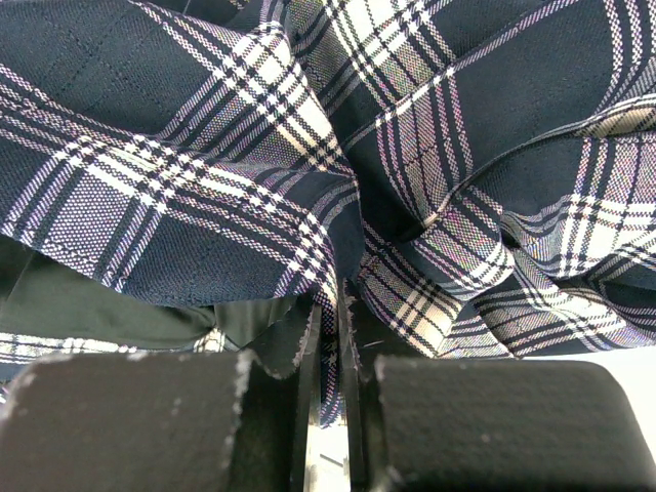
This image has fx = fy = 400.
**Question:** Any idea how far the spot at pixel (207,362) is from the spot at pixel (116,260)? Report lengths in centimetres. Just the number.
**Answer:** 10.5

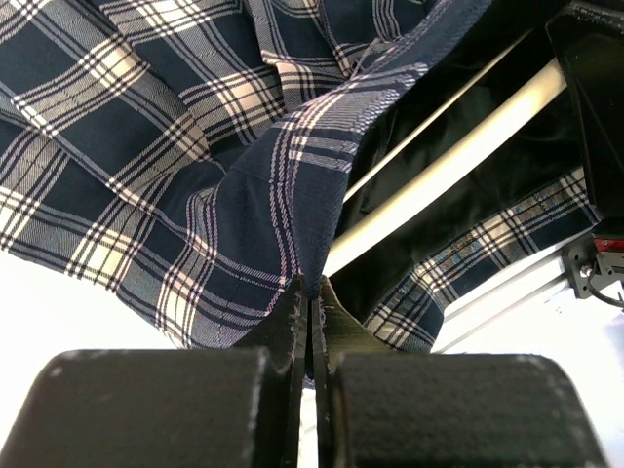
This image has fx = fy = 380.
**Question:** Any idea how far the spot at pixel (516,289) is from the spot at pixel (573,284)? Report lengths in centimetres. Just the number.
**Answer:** 7.4

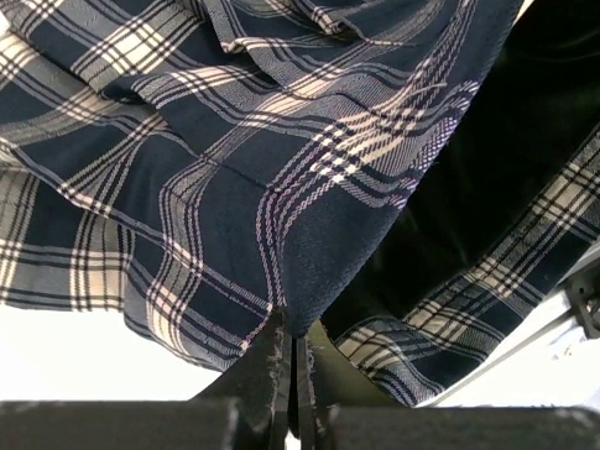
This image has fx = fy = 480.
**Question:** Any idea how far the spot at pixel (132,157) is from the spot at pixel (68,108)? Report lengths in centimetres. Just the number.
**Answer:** 6.3

